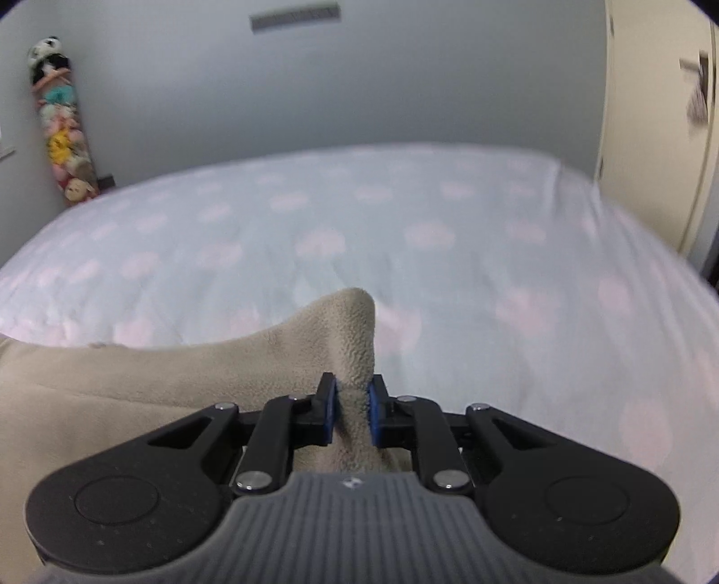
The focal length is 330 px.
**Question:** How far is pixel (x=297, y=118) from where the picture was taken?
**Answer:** about 139 centimetres

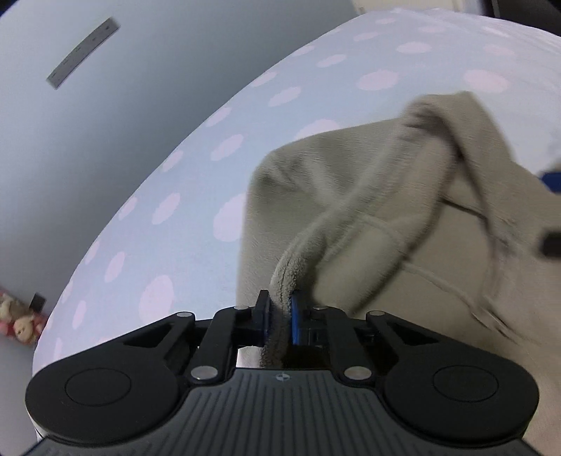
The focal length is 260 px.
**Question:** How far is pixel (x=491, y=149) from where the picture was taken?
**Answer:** about 12 centimetres

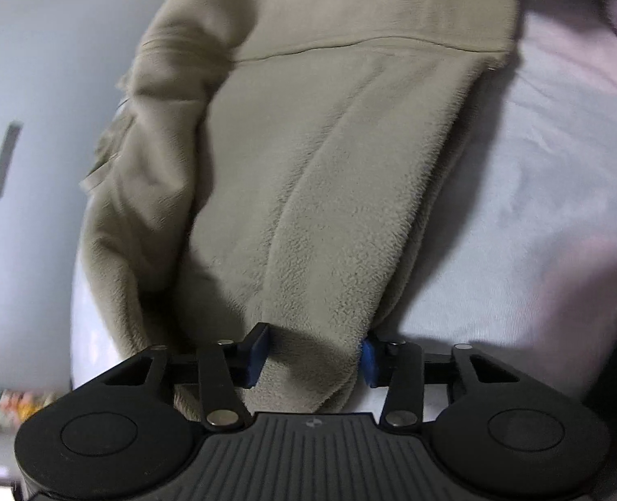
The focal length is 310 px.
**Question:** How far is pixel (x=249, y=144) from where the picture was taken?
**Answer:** about 19 centimetres

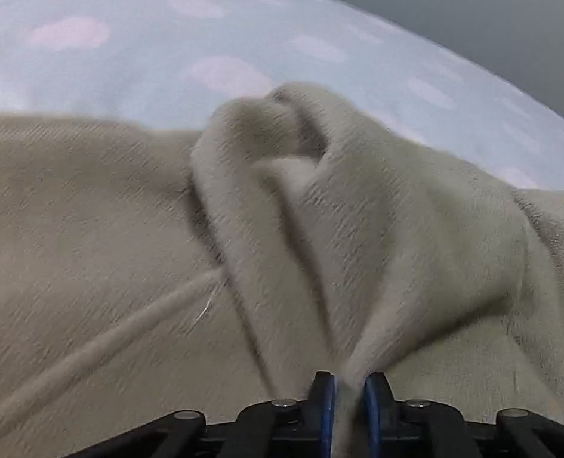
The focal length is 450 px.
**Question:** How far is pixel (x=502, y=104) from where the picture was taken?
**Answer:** about 64 centimetres

